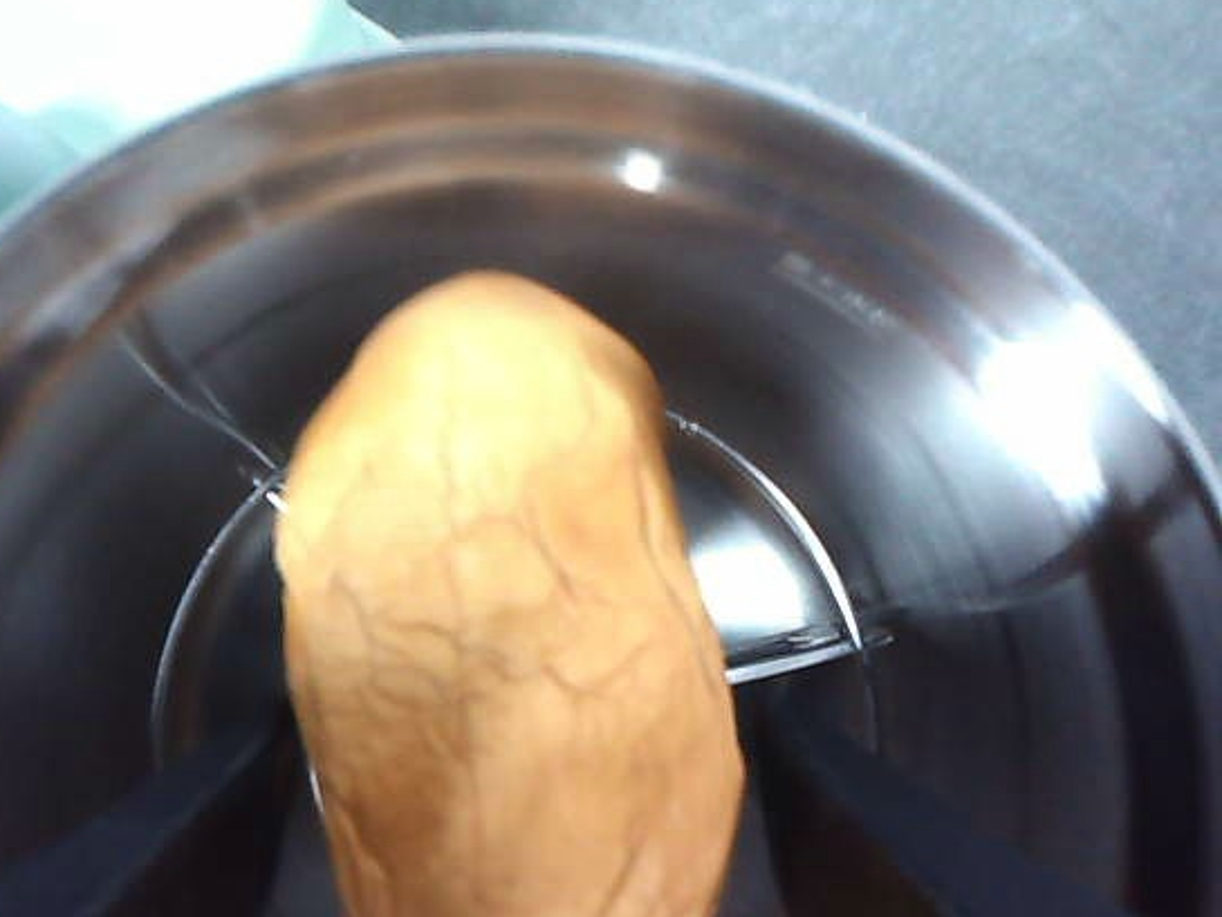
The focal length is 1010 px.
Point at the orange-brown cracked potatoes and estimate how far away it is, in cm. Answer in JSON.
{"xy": [494, 601], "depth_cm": 9.8}
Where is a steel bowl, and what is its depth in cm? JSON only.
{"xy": [954, 514], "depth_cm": 12.4}
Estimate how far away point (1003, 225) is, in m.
0.101
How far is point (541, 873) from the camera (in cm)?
9.5
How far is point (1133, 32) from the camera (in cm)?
26.3
